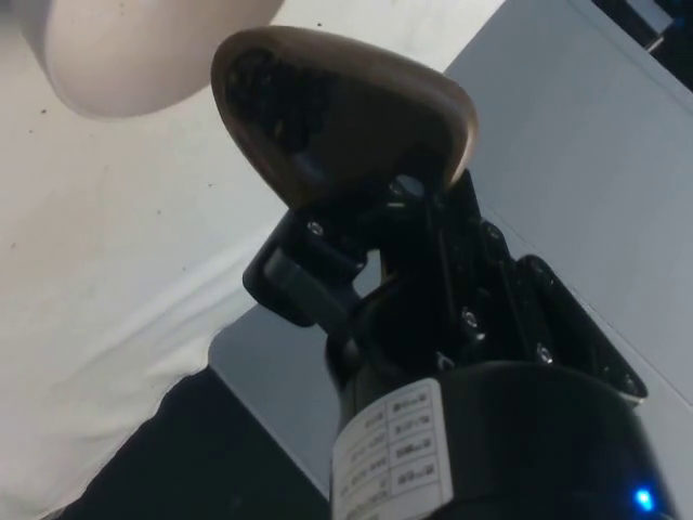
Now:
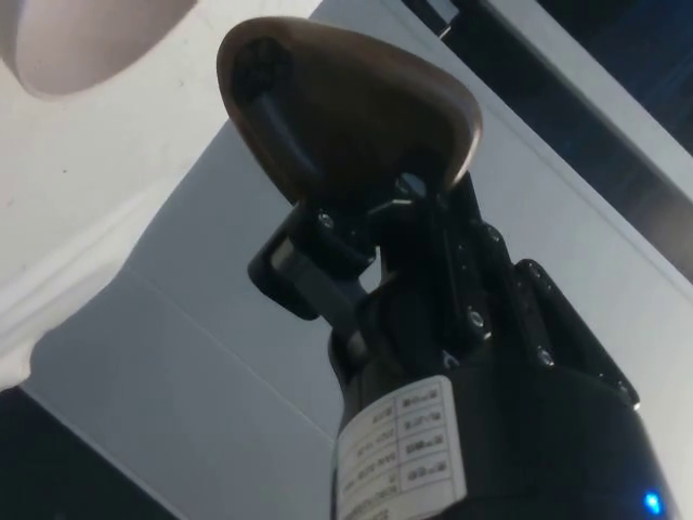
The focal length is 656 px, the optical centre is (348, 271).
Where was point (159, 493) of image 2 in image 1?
[326, 492]
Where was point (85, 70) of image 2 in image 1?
[153, 100]
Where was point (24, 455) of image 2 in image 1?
[211, 436]
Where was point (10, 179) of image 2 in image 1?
[152, 192]
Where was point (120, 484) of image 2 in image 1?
[292, 477]
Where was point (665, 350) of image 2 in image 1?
out of view
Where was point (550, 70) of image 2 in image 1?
out of view
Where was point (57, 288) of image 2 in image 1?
[225, 290]
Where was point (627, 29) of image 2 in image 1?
out of view
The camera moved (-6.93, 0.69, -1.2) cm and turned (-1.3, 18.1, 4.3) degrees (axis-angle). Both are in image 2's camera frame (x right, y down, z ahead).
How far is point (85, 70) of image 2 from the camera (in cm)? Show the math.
Match in image 1: (153, 100)
Lens distortion: small
Without the rotation = (153, 100) rotated by (1.3, -18.1, -4.3) degrees = (-124, 80)
Disparity in x = -124 - 85 = -209 px
Pixels from centre = -124 - 348 = -472 px
Depth = (focal length × move right - pixels from centre × move ahead) / disparity = (656 × (-6.93) - (-472) × (-1.2)) / (-209) = (-4546.08 - 566.4) / (-209) = -5112.48 / (-209) = 24.5 cm
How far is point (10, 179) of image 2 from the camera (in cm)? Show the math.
Match in image 1: (152, 192)
Lens distortion: small
Without the rotation = (152, 192) rotated by (1.3, -18.1, -4.3) degrees = (-115, 188)
Disparity in x = -115 - 10 = -125 px
Pixels from centre = -115 - 348 = -463 px
Depth = (focal length × move right - pixels from centre × move ahead) / disparity = (656 × (-6.93) - (-463) × (-1.2)) / (-125) = (-4546.08 - 555.6) / (-125) = -5101.68 / (-125) = 40.8 cm
